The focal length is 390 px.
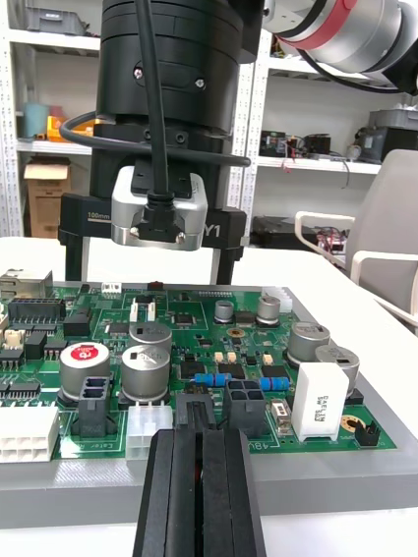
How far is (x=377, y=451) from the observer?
0.142 meters

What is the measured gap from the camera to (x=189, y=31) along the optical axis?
0.631 feet

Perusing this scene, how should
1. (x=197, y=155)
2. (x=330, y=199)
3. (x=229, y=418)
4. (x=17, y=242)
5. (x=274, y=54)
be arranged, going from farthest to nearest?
(x=330, y=199), (x=274, y=54), (x=17, y=242), (x=197, y=155), (x=229, y=418)

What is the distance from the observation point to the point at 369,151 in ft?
8.625

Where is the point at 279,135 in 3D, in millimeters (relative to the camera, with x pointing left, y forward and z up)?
(-448, 2413, 912)

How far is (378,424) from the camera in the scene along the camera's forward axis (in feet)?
0.503

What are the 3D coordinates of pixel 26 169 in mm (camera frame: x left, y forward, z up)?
(1073, 2231, 642)

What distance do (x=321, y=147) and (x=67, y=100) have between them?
1.752 m

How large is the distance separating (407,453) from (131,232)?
137mm

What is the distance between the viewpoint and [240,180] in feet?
7.717

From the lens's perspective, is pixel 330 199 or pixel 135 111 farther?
pixel 330 199

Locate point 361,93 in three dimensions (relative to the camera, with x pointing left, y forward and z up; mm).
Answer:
(-1086, 2688, 1320)

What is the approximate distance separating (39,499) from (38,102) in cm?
283.1

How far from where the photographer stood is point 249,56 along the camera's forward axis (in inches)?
9.39

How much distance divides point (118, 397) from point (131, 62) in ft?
0.556

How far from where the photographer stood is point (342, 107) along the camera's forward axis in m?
2.712

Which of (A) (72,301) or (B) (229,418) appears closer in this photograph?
(B) (229,418)

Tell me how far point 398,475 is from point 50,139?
250.8 cm

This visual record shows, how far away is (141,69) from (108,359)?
0.151 meters

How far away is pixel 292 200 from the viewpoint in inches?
113.22

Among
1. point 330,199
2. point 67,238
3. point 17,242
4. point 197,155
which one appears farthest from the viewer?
point 330,199

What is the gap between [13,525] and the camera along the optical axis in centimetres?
11.9

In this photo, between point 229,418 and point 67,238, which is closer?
point 229,418
